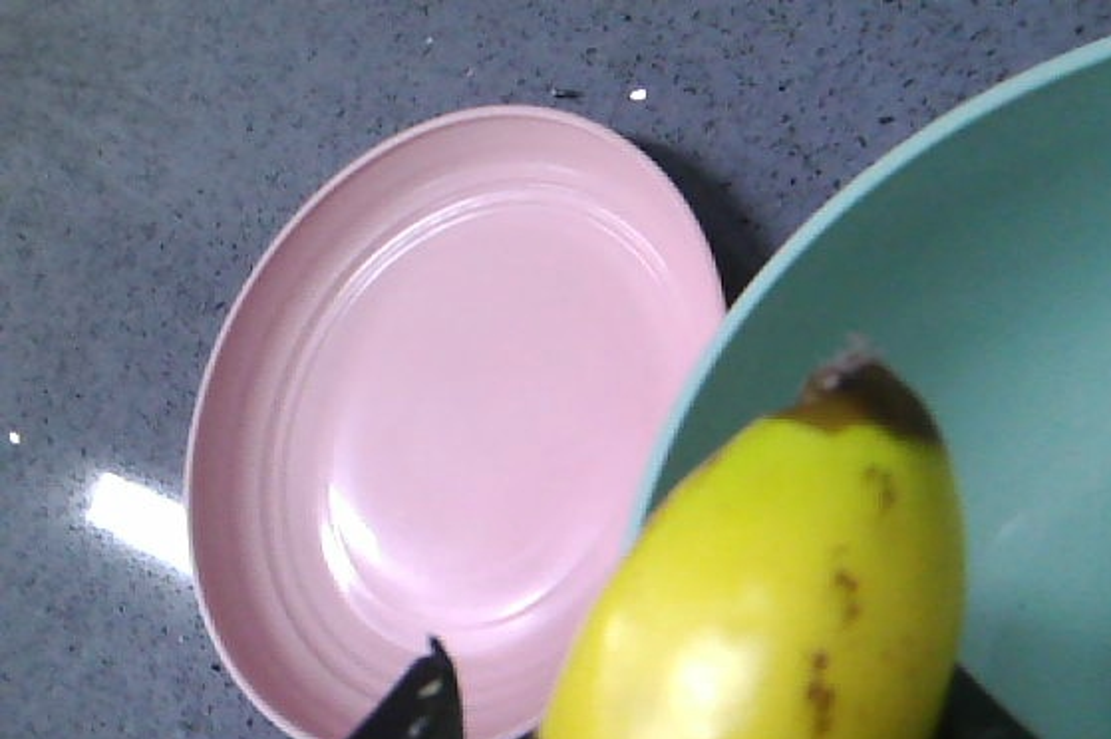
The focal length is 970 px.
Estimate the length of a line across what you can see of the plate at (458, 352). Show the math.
True size: about 20.3 cm
Edges: (295, 738), (562, 111)
Size in the image = sqrt((562 - 295)^2 + (738 - 111)^2) = 681 px
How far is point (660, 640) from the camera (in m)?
0.09
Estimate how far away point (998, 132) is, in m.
0.17
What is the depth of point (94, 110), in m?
0.48
